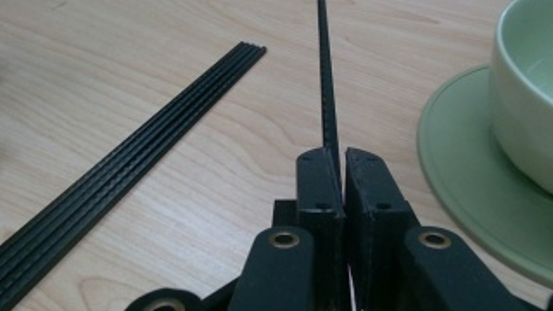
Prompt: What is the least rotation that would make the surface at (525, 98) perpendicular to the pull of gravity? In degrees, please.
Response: 80

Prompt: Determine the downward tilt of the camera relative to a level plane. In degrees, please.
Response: 50

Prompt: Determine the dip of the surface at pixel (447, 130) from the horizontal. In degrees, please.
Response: 0

